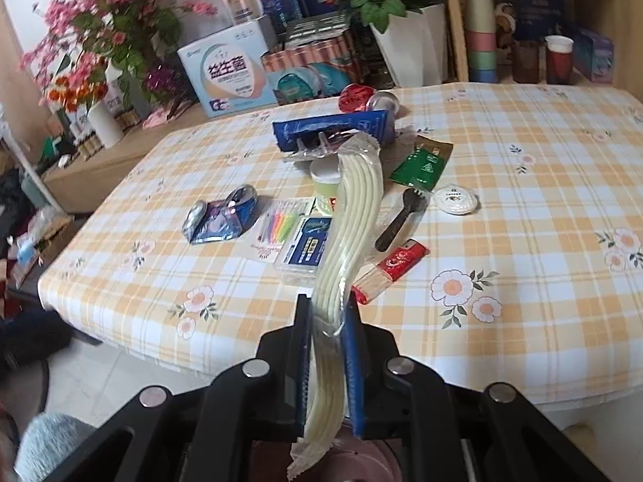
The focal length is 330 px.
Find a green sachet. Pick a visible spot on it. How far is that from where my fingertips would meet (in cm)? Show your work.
Where the fingertips would meet: at (327, 314), depth ≈ 12.9 cm
Green sachet: at (424, 166), depth ≈ 40.1 cm
Ahead = object depth - fingertip depth = 40.1 - 12.9 = 27.2 cm
Right of the fingertips ≈ 12.4 cm
Down from the fingertips ≈ -10.8 cm
Distance = √(ahead² + right² + down²) = √(27.2² + 12.4² + (-10.8)²) = 31.8 cm
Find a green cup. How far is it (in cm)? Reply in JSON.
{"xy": [327, 188], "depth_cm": 37.1}
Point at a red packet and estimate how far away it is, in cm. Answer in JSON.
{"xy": [391, 268], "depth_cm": 30.5}
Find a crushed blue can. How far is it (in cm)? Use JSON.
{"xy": [219, 217], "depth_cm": 43.8}
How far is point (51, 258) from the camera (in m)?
0.874
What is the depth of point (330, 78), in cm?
67.6
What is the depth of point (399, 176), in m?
0.402
